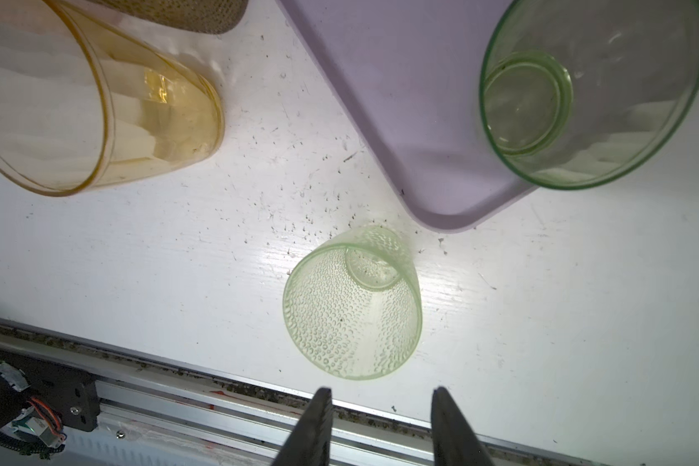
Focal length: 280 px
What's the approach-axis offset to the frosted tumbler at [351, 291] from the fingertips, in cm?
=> Approx. 11.3 cm.
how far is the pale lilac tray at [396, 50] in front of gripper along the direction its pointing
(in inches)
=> Approx. 5.6 in.
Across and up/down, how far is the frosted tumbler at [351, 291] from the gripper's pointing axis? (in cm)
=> 2.1 cm to the left, 4.0 cm down.
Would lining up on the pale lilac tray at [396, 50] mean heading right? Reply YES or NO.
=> YES.
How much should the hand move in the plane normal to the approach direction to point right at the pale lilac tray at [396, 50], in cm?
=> 1.1 cm to the right, 10.8 cm up.
